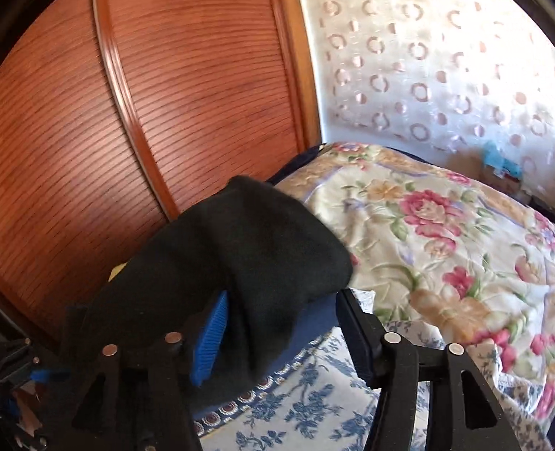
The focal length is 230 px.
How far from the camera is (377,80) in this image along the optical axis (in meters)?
1.17

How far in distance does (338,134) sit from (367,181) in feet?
2.85

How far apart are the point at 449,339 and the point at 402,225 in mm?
424

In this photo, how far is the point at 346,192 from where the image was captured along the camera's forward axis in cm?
88.0

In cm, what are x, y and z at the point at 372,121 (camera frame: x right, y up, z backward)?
(64.2, 72.1, -137.4)

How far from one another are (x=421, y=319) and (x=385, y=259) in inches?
8.60

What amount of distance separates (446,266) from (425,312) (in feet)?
0.62

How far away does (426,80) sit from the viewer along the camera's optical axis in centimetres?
94.3

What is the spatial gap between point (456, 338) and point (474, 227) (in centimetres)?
47.9

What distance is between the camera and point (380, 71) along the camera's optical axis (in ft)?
3.64

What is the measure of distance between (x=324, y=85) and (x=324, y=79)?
1.99 inches

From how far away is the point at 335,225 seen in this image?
0.76m

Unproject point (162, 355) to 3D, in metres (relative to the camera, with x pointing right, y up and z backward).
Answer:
(-0.044, -0.048, -0.068)

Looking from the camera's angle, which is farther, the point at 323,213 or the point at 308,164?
the point at 308,164

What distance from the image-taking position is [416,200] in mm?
802

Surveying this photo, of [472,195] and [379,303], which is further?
[472,195]

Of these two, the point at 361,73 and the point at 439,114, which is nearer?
the point at 439,114

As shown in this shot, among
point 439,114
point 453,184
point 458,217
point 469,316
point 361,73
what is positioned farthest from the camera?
point 361,73

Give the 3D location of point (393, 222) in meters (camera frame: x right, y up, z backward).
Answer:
(0.403, 0.014, -0.729)

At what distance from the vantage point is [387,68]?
3.509ft

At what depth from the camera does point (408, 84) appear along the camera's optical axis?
3.423 feet

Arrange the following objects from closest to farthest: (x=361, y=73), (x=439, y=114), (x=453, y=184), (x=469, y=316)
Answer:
(x=469, y=316)
(x=453, y=184)
(x=439, y=114)
(x=361, y=73)

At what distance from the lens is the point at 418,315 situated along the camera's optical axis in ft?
1.51
